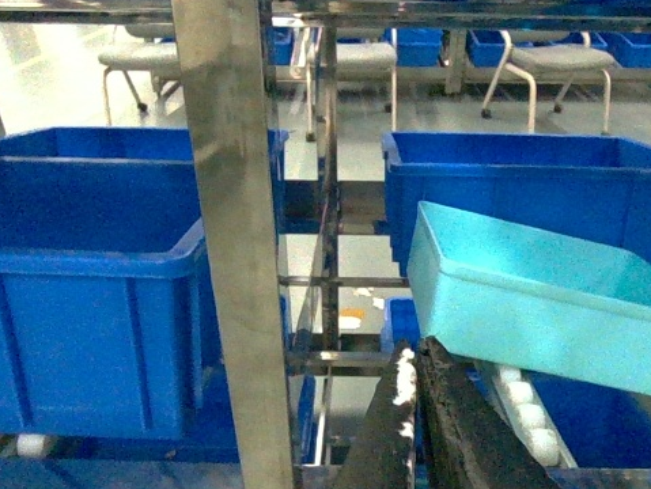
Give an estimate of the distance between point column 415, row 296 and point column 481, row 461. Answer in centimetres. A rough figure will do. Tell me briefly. About 59 cm apart.
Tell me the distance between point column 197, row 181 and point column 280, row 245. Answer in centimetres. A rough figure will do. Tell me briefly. roughly 6 cm
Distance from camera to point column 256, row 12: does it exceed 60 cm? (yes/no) No
